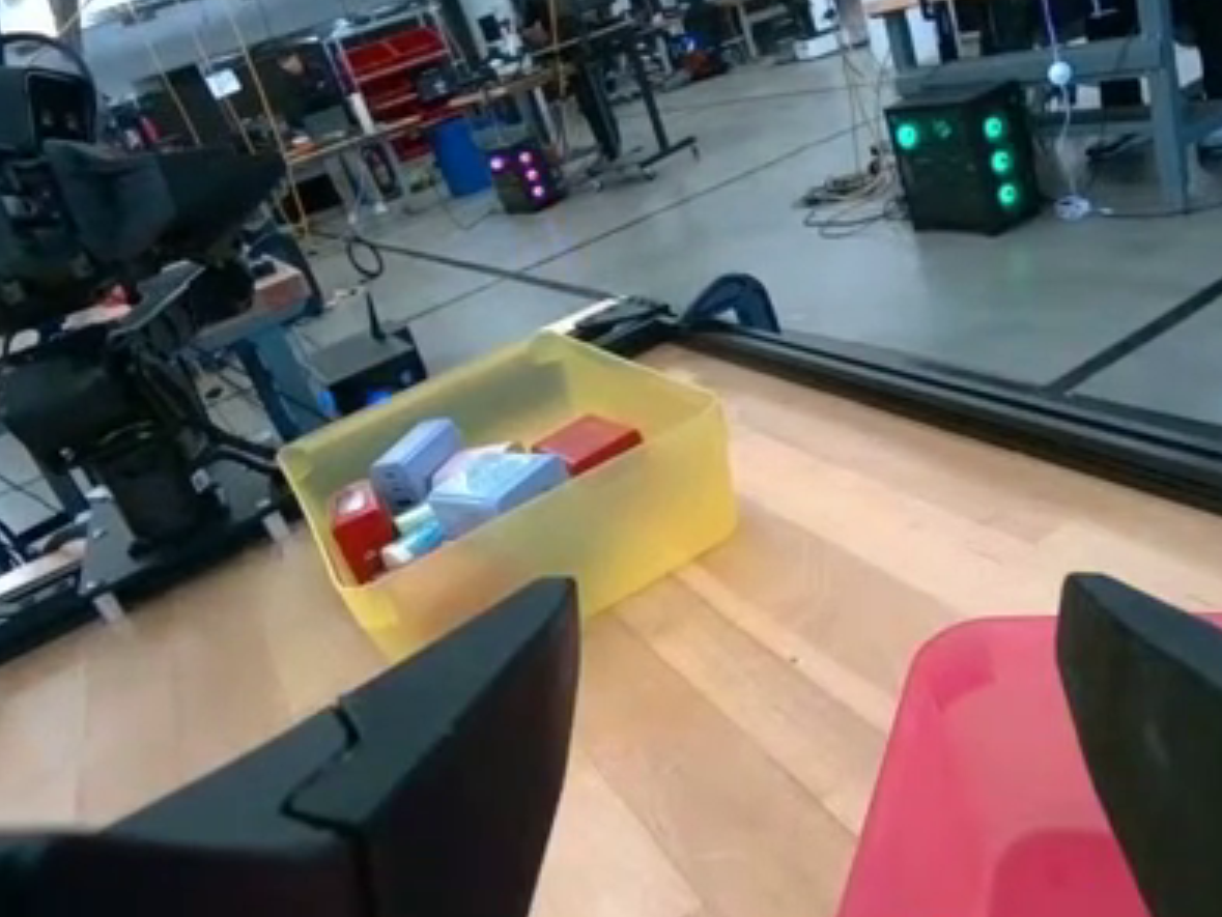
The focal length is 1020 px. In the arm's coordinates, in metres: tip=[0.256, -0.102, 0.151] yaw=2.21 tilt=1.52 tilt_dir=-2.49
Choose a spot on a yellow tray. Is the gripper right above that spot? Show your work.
Yellow tray: at (638, 514)
Where the gripper would land: below the picture
Gap right in the picture: about -0.095 m
Gap up in the picture: about 0.311 m
Picture right, in the arm's axes = (cos(yaw), sin(yaw)) = (cos(2.21), sin(2.21)) = (-0.597, 0.803)
Picture up, in the arm's axes = (-sin(yaw), cos(yaw)) = (-0.803, -0.597)
Move = gap right * picture right + gap up * picture up = -0.095 * (-0.597, 0.803) + 0.311 * (-0.803, -0.597) = (-0.193, -0.262) m
Goal = tip + move = (0.256, -0.102) + (-0.193, -0.262) = (0.063, -0.364) m
Length of the move = sqrt((-0.193)^2 + (-0.262)^2) = 0.325 m
Lined up (within 0.02 m)? 0.325 >= 0.02, so no
